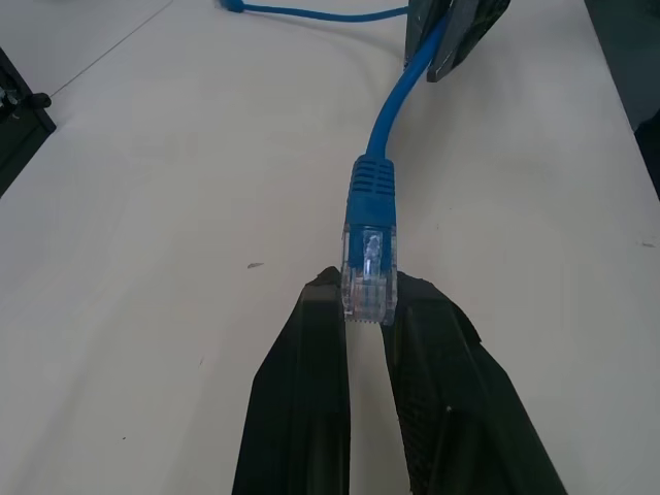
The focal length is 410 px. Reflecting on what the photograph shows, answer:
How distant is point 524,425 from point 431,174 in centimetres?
14.9

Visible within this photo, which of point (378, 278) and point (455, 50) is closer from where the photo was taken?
point (378, 278)

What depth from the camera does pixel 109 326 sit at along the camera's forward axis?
0.161 meters

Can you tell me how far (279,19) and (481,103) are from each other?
196mm

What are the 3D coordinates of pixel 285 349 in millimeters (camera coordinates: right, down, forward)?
(-8, 17, 70)

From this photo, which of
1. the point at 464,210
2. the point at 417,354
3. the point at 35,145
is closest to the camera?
the point at 417,354

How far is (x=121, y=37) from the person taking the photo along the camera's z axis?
36.4 cm

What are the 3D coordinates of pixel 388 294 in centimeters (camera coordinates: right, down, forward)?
(1.2, 0.9, 8.5)

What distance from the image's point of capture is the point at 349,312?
8.6 centimetres

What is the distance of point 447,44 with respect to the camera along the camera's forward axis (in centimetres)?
12.9

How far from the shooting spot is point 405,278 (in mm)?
91

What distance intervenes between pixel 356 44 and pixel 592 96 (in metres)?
0.153

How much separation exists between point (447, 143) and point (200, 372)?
157 mm

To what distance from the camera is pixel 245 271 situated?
0.170 meters

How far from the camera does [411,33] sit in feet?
0.466

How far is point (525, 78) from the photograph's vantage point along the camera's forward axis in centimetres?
23.7

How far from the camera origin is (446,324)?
7.2 centimetres

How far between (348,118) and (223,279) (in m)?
0.120

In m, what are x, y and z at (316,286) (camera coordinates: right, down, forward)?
(-0.003, 0.007, 0.086)

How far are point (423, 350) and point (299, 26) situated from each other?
1.041 feet

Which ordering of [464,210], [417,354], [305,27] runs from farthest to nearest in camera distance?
[305,27], [464,210], [417,354]

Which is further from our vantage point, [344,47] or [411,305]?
[344,47]

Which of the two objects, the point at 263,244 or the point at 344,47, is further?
the point at 344,47
